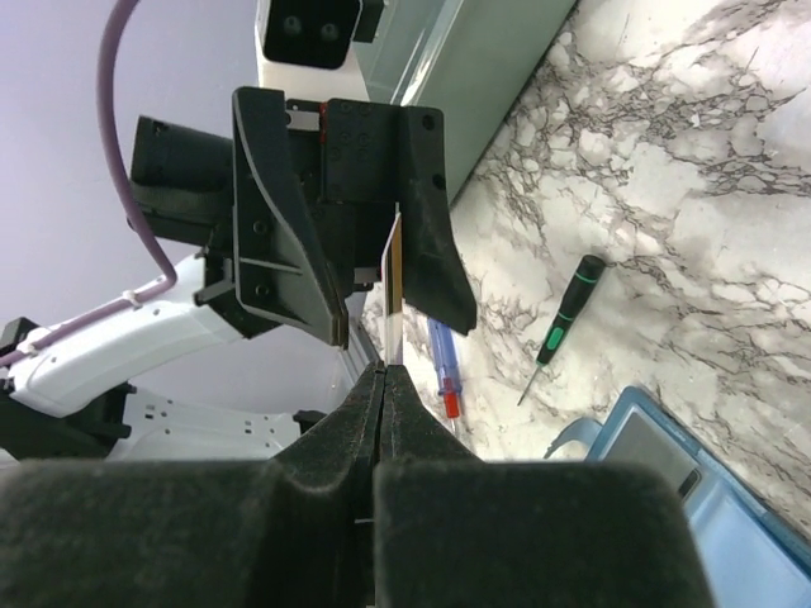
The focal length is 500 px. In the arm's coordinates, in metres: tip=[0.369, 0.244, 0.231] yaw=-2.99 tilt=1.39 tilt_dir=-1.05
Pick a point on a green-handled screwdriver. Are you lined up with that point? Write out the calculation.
Green-handled screwdriver: pixel (589, 269)
Where the gripper would land if lowered vertically: (797, 396)
Gap right in the picture ≈ -0.105 m
Gap up in the picture ≈ 0.101 m
Picture right, in the arm's axes = (cos(yaw), sin(yaw)) = (cos(-2.99), sin(-2.99)) = (-0.989, -0.151)
Picture up, in the arm's axes = (-sin(yaw), cos(yaw)) = (0.151, -0.989)
Move = gap right × picture right + gap up × picture up = -0.105 × (-0.989, -0.151) + 0.101 × (0.151, -0.989) = (0.119, -0.084) m
Target = tip + move = (0.369, 0.244) + (0.119, -0.084) = (0.488, 0.160) m
Distance to move = √(0.119² + (-0.084)²) = 0.146 m
Lined up (within 0.02 m)? 0.146 ≥ 0.02, so no
